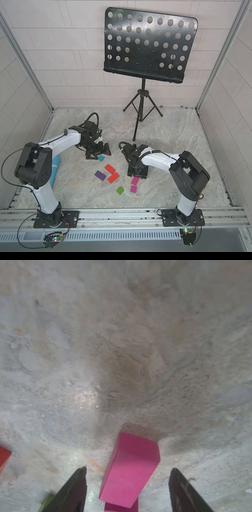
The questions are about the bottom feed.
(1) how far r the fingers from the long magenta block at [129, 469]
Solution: 2 mm.
